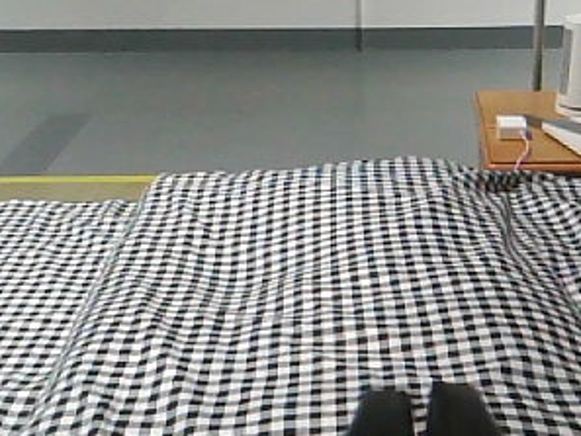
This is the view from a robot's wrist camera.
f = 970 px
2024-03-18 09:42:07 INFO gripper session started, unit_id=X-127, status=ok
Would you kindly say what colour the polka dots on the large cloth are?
No dots; it has black-and-white checks.
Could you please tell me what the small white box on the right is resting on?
The small white box is resting on a brown wooden surface.
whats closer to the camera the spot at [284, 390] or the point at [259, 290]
the spot at [284, 390]
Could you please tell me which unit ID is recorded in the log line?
The unit ID recorded in the log line is X-127.
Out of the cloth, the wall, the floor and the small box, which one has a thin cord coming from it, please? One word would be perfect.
Box
